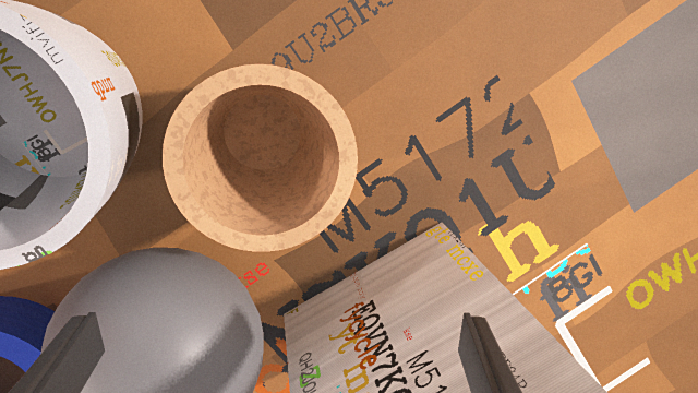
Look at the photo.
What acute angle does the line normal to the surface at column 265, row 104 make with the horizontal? 90°
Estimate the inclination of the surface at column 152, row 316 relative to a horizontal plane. 50°
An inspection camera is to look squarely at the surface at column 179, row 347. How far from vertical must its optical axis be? 37°
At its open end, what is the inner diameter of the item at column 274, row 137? 3.7cm
